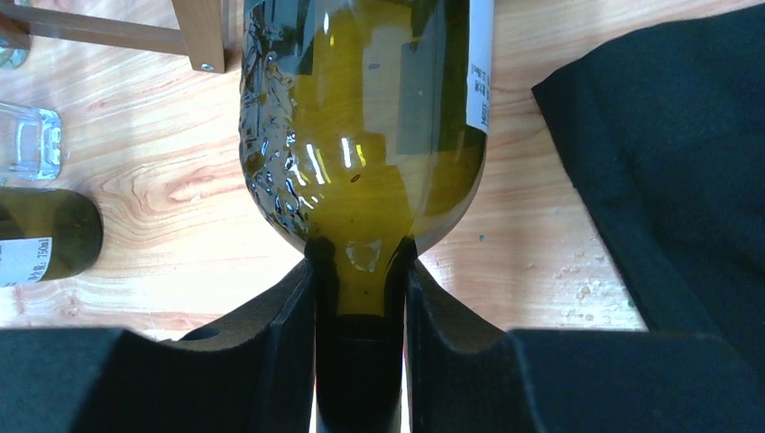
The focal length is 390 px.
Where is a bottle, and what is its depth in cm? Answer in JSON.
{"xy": [51, 225], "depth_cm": 28.3}
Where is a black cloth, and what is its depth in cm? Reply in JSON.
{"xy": [651, 105], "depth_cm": 13.9}
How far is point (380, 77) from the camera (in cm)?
9.2
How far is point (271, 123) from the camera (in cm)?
10.3
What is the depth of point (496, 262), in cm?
18.3
